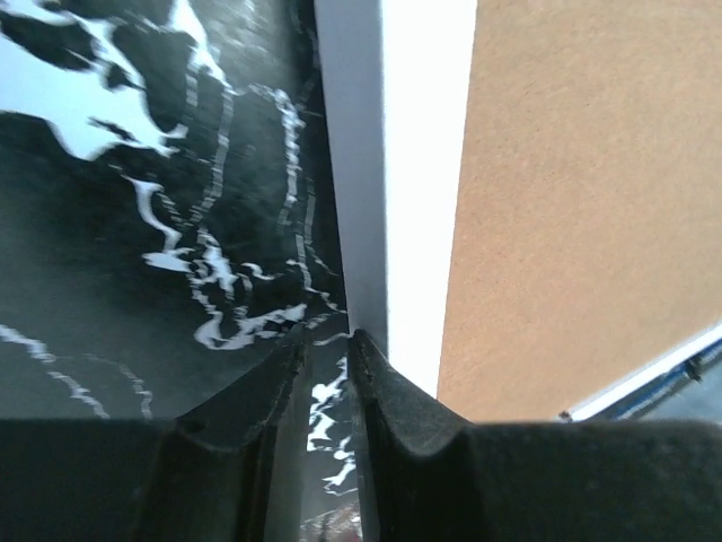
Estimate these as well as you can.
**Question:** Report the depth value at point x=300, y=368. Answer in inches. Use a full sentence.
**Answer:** The range from the camera to point x=300, y=368 is 4.6 in.

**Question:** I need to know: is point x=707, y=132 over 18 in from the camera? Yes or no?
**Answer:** no

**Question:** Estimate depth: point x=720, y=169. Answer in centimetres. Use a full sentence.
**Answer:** Point x=720, y=169 is at a depth of 21.2 cm.

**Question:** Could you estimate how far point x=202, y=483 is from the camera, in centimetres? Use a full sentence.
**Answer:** From where the picture was taken, point x=202, y=483 is about 4.5 cm away.

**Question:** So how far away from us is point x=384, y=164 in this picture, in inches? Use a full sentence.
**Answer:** The distance between the lens and point x=384, y=164 is 3.9 in.

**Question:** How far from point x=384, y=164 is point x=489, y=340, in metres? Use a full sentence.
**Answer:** The distance separating point x=489, y=340 and point x=384, y=164 is roughly 0.128 m.

